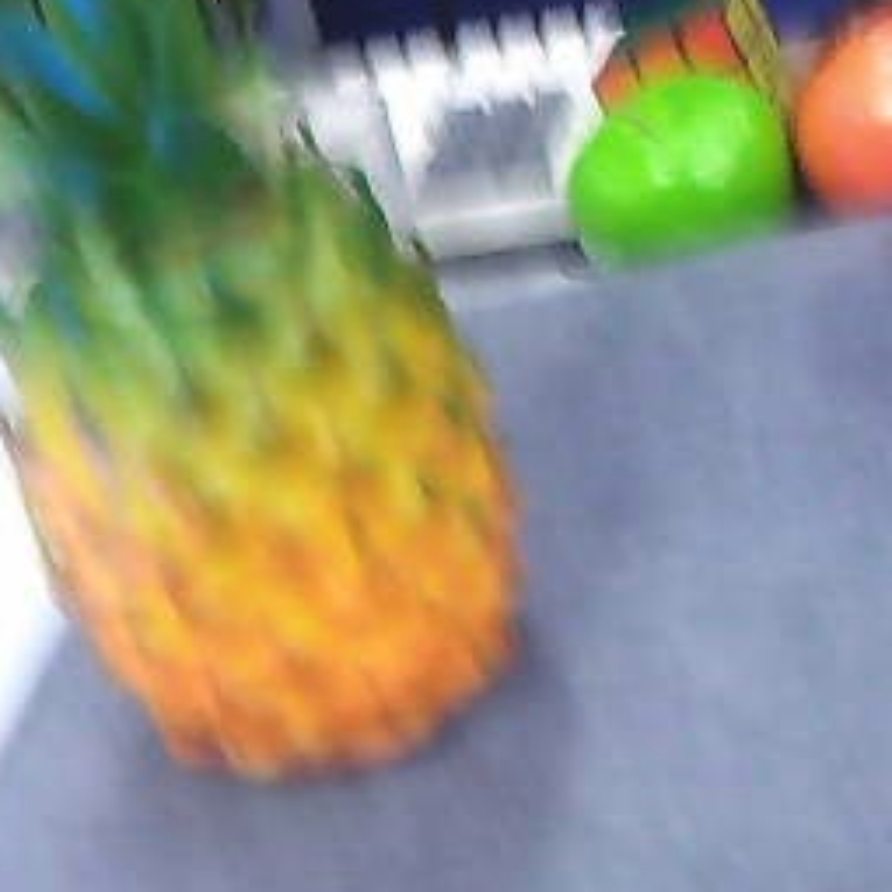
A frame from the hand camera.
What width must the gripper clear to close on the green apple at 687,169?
74mm
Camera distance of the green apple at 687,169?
528mm
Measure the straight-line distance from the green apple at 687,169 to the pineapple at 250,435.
269mm
